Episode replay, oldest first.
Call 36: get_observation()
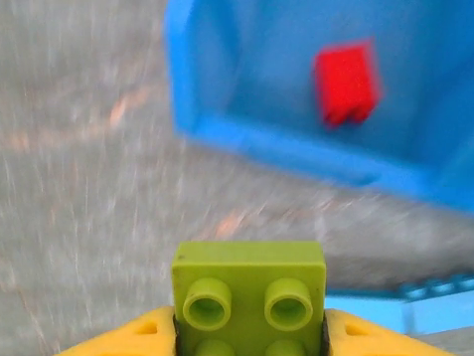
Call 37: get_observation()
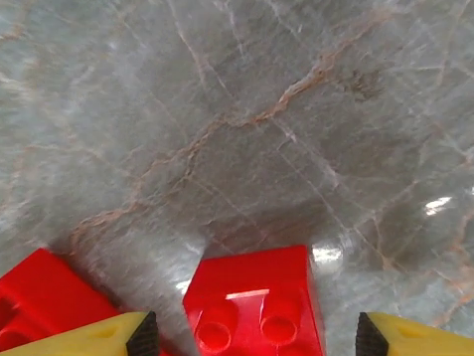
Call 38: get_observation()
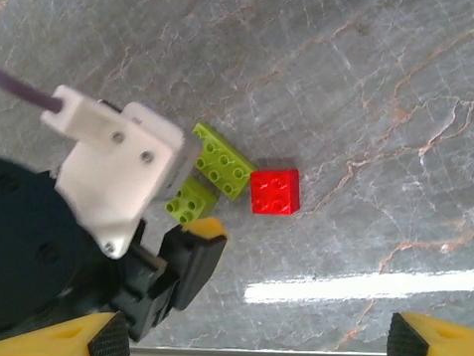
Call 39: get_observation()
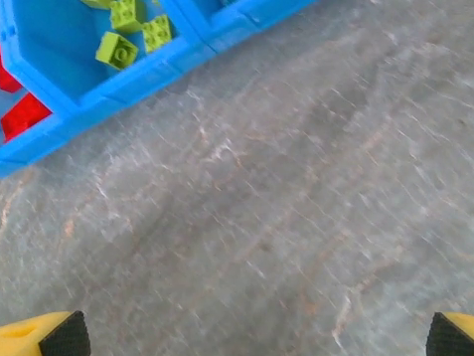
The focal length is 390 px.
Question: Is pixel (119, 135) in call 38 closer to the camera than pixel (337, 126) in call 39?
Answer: Yes

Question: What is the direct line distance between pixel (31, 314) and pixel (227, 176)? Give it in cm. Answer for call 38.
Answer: 21.2 cm

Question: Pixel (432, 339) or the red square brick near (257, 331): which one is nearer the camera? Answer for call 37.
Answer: Pixel (432, 339)

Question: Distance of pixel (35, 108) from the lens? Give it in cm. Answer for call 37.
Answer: 10.7 cm

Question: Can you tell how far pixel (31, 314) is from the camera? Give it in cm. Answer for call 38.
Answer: 10.8 cm

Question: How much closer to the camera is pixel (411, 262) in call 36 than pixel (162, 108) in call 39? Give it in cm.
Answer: 16.4 cm

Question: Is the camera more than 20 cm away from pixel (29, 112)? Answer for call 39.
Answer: Yes

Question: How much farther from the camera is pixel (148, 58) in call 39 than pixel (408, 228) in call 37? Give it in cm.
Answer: 25.6 cm

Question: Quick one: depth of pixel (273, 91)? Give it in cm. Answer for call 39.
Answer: 35.8 cm

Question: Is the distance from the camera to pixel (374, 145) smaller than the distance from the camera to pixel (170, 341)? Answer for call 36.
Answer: No

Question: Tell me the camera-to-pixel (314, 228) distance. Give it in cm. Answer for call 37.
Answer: 10.5 cm

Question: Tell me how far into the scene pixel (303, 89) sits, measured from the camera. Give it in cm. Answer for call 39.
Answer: 34.6 cm

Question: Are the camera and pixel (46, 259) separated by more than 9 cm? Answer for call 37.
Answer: Yes

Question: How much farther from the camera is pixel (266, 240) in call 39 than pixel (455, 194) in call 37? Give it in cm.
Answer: 24.5 cm

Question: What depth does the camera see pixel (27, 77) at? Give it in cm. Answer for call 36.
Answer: 29.3 cm

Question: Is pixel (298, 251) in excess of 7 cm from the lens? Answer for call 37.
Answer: Yes

